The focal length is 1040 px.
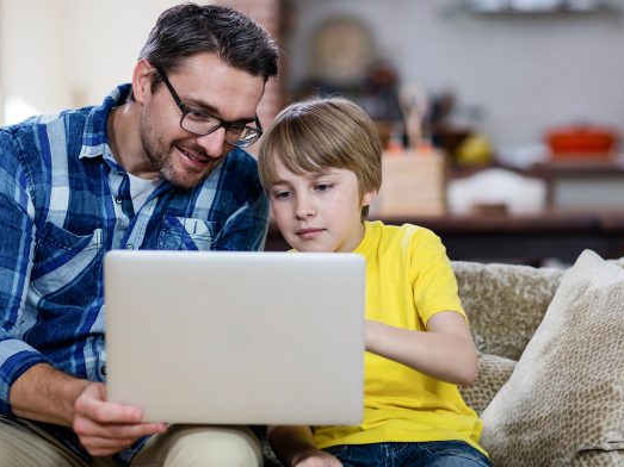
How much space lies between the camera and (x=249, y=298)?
1226 millimetres

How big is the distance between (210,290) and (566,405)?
2.19 feet

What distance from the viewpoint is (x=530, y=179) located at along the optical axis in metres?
4.81

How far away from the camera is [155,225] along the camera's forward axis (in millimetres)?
1823

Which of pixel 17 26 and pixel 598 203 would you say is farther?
pixel 17 26

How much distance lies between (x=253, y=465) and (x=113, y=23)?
603 centimetres

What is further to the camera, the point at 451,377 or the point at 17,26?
the point at 17,26

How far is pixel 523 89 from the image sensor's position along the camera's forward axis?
7.01m

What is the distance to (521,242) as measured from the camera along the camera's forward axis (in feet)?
10.4

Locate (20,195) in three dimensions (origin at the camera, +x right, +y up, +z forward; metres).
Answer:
(-0.48, 0.06, 1.73)

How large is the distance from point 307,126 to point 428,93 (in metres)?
5.46

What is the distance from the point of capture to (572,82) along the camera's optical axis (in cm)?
698

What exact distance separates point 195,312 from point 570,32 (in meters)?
6.22

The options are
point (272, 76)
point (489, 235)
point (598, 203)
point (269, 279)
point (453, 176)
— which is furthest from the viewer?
point (453, 176)

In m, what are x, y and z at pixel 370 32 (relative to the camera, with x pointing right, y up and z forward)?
(0.40, 1.37, 7.08)

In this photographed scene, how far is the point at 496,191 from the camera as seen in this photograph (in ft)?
15.6

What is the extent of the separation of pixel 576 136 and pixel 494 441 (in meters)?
4.55

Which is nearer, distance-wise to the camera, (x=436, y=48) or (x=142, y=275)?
(x=142, y=275)

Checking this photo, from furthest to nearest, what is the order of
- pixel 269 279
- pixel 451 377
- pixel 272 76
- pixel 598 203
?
1. pixel 598 203
2. pixel 272 76
3. pixel 451 377
4. pixel 269 279

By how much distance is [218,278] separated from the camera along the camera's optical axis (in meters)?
1.23

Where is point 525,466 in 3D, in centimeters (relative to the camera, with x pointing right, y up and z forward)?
(34, -37, 164)

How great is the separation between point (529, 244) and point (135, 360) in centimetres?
211

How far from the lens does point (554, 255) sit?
10.3ft
